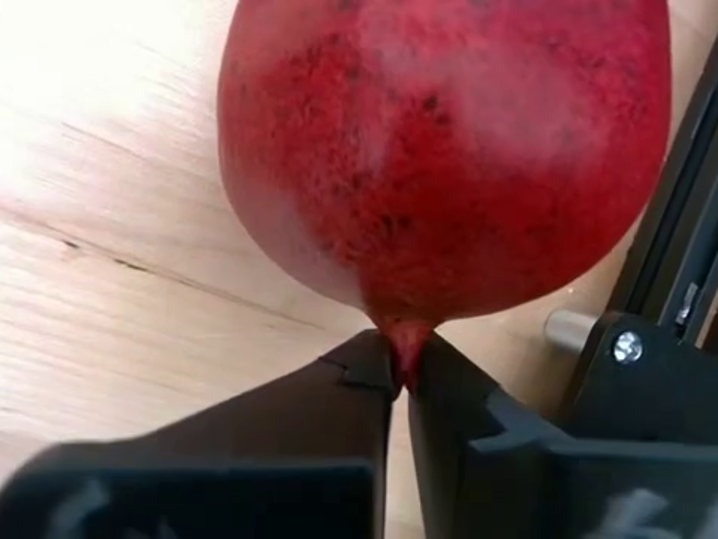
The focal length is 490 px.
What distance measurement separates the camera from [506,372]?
16.0 centimetres

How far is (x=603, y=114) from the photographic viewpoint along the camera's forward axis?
7.5cm

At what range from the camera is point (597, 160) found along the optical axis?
0.251 feet

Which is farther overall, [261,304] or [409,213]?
[261,304]

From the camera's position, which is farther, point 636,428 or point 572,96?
point 636,428

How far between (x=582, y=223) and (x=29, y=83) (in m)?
0.115

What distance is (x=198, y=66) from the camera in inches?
4.40

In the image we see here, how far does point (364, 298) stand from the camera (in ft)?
0.288

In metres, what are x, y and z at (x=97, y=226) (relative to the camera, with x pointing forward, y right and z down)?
(0.110, -0.060, -0.010)

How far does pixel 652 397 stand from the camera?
0.486 feet

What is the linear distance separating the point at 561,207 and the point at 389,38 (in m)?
0.037

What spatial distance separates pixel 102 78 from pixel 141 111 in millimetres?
10

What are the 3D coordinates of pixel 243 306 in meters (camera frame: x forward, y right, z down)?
(0.121, -0.029, 0.009)

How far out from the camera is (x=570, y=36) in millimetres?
72

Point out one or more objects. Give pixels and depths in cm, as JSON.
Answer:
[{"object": "red apple", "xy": [446, 150], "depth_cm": 7.1}]

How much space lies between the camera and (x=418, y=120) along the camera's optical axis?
0.231 ft

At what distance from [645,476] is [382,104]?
0.182 ft

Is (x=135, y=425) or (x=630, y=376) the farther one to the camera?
(x=630, y=376)
